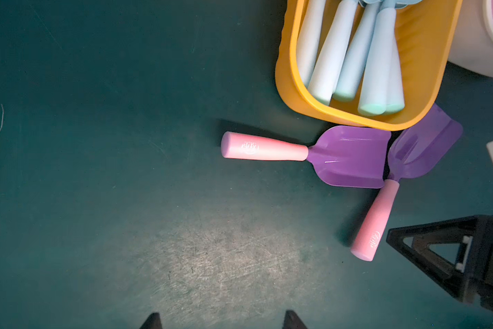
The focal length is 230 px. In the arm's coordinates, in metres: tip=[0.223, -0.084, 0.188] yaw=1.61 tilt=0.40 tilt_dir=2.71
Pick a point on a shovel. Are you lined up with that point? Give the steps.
Shovel: at (347, 154)
Spot straight below the gripper: (195, 205)
Gap right in the image ≈ 0.185 m
Gap up in the image ≈ 0.054 m
Image right, in the arm's axes = (cos(yaw), sin(yaw)) = (cos(1.61), sin(1.61)) = (-0.039, 0.999)
Image up, in the arm's axes = (-sin(yaw), cos(yaw)) = (-0.999, -0.039)
Move = gap right * image right + gap up * image up = 0.185 * (-0.039, 0.999) + 0.054 * (-0.999, -0.039) = (-0.061, 0.183) m
New position = tip + move = (0.223, -0.084) + (-0.061, 0.183) = (0.162, 0.099) m
Length of the move = sqrt((-0.061)^2 + 0.183^2) = 0.193 m
Lined up (within 0.02 m)? 0.193 >= 0.02, so no
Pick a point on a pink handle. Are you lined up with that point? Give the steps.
Pink handle: at (369, 234)
Spot straight below the gripper: (195, 205)
Gap right in the image ≈ 0.214 m
Gap up in the image ≈ -0.039 m
Image right, in the arm's axes = (cos(yaw), sin(yaw)) = (cos(1.61), sin(1.61)) = (-0.039, 0.999)
Image up, in the arm's axes = (-sin(yaw), cos(yaw)) = (-0.999, -0.039)
Move = gap right * image right + gap up * image up = 0.214 * (-0.039, 0.999) + (-0.039) * (-0.999, -0.039) = (0.031, 0.215) m
New position = tip + move = (0.223, -0.084) + (0.031, 0.215) = (0.254, 0.131) m
Length of the move = sqrt(0.031^2 + 0.215^2) = 0.217 m
Lined up (within 0.02 m)? 0.217 >= 0.02, so no
